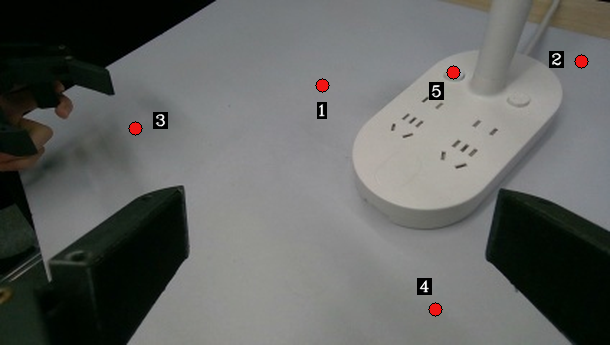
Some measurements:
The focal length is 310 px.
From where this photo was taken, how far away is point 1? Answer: 33.6 centimetres
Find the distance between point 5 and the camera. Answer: 25.7 centimetres
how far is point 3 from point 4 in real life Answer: 36.3 centimetres
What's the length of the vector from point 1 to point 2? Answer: 23.3 centimetres
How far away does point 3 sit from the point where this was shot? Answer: 37.4 centimetres
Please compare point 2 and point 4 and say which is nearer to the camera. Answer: point 4
